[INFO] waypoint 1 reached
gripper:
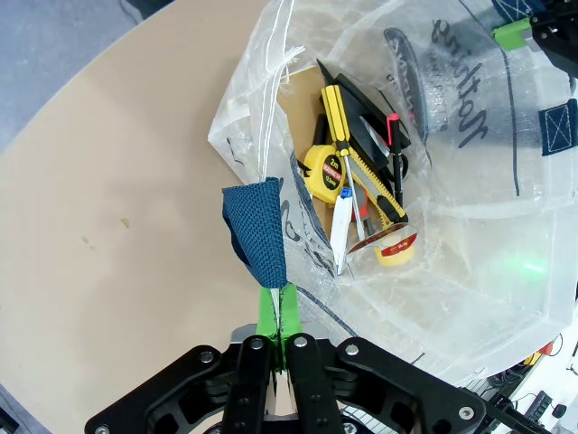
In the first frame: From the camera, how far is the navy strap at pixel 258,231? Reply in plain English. Roughly 13cm.
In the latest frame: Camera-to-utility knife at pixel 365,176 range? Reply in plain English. 28cm, roughly.
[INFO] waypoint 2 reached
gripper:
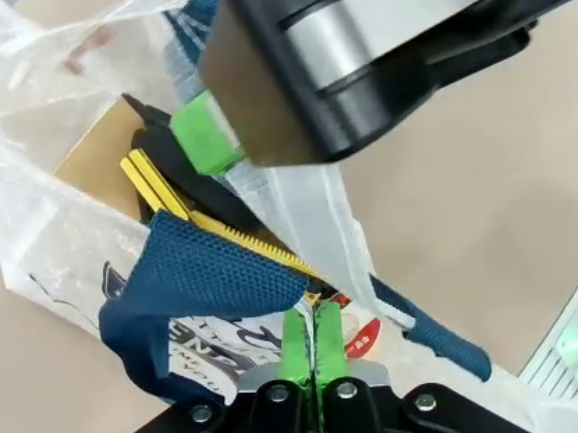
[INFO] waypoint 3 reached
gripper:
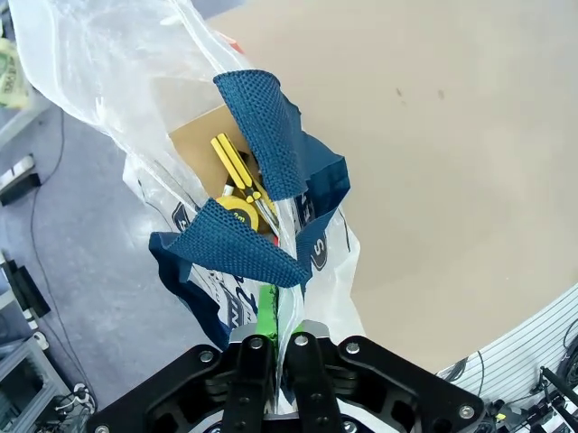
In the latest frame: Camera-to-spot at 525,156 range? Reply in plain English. 38cm from the camera.
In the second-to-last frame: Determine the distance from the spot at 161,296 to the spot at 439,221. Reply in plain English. Somewhere around 37cm.
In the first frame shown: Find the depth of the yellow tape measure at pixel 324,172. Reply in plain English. The depth is 26cm.
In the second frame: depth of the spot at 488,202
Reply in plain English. The depth is 48cm.
